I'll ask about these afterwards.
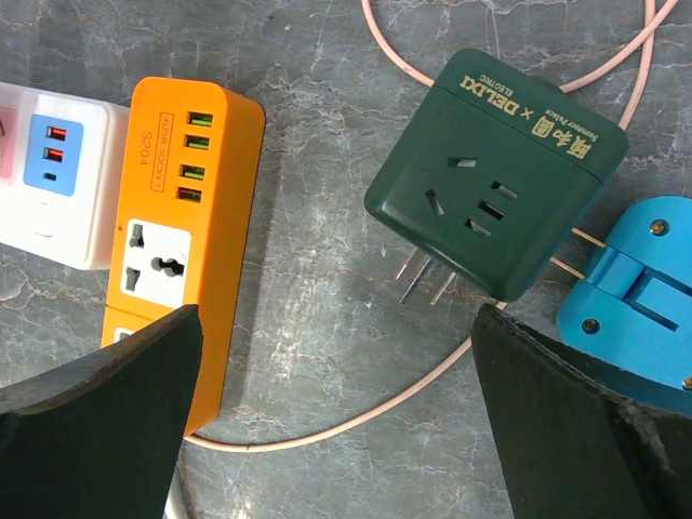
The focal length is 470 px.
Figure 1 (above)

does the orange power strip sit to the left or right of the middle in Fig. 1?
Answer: Left
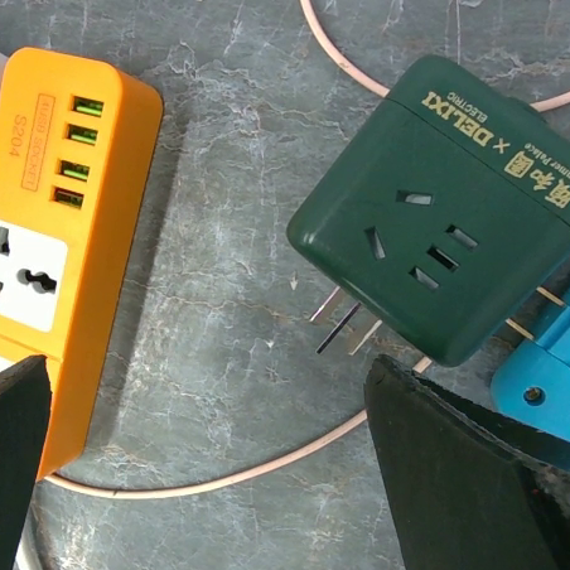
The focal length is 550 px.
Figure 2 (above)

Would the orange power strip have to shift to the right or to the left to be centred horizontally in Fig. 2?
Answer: Right
